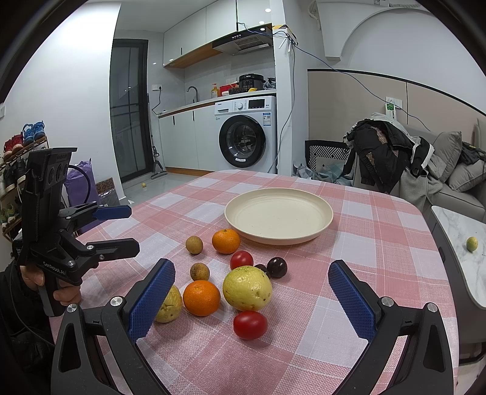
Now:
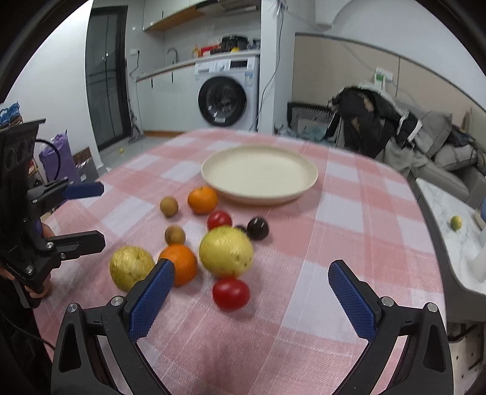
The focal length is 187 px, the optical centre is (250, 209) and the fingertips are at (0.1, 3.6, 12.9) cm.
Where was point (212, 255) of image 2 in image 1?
[234, 290]
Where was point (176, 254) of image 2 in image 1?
[201, 289]
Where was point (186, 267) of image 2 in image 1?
[210, 300]
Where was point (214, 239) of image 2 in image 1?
[236, 277]
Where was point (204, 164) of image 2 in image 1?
[227, 206]
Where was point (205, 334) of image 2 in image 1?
[224, 360]
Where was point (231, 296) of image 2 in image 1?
[250, 327]
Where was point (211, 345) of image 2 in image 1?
[228, 369]
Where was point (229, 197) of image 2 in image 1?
[250, 239]
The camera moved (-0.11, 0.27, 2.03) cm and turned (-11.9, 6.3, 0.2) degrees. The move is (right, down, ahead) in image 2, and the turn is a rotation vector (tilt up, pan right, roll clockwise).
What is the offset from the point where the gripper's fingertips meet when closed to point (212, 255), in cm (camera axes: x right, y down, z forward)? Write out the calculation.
Same point in image 1: (234, 290)
Lens distortion: small
With the camera's turn undone = (234, 290) rotated by (11.9, -6.3, -0.2) degrees = (215, 248)
Shift in y = 248 − 255 = -7 px, too small to triangulate
Estimated depth ≈ 14.5 cm
Right of the camera ≈ -3.1 cm
Down from the camera ≈ 3.7 cm
Offset = (right, down, depth) − fingertips = (-3.1, 3.7, 14.5) − (0.1, 3.6, 12.9) = (-3.2, 0.1, 1.6) cm
Between the fingers? no
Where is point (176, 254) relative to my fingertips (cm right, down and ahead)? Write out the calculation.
Same point in image 1: (201, 289)
Lens distortion: small
With the camera's turn undone = (201, 289) rotated by (11.9, -6.3, -0.2) degrees = (182, 248)
Shift in x = 182 − 176 = 6 px, too small to triangulate
Estimated depth ≈ 15.3 cm
Right of the camera ≈ -6.6 cm
Down from the camera ≈ 4.0 cm
Offset = (right, down, depth) − fingertips = (-6.6, 4.0, 15.3) − (0.1, 3.6, 12.9) = (-6.7, 0.4, 2.4) cm
Between the fingers? no
